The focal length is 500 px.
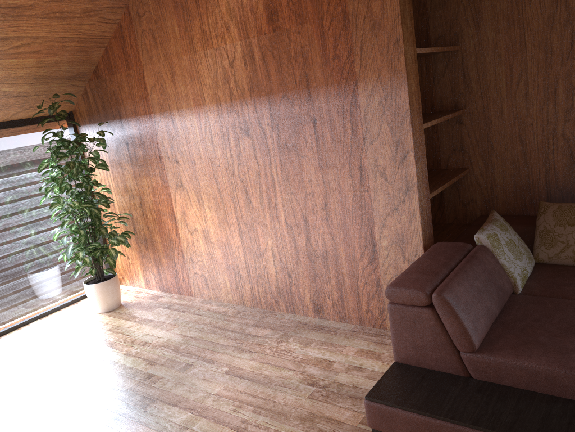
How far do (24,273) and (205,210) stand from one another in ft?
5.28

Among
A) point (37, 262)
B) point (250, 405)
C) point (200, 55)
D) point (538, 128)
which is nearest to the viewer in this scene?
point (250, 405)

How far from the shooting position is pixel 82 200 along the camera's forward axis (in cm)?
375

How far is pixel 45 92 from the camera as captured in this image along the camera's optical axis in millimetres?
3740

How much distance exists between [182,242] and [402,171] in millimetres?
1936

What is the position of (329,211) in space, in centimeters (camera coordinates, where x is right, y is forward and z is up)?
(20, 292, 4)

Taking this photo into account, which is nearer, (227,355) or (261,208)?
(227,355)

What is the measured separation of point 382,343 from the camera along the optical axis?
2794mm

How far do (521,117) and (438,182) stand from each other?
63 cm

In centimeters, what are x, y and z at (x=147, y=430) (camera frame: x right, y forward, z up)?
(-70, 236, -100)

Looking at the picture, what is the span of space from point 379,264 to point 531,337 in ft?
3.17

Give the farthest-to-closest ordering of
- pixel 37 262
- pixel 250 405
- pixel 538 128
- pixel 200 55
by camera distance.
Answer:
pixel 37 262 > pixel 200 55 > pixel 538 128 > pixel 250 405

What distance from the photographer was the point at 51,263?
409cm

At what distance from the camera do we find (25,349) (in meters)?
3.47

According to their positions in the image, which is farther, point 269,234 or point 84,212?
point 84,212

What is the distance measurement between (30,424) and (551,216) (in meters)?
2.97

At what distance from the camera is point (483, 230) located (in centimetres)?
254

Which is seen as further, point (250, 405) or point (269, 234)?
point (269, 234)

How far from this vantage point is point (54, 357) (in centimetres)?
328

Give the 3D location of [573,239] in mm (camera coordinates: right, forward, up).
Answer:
(1457, 2615, -110)

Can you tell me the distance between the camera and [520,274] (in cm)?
248

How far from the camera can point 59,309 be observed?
13.6 ft

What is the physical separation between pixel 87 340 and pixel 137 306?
1.78 feet
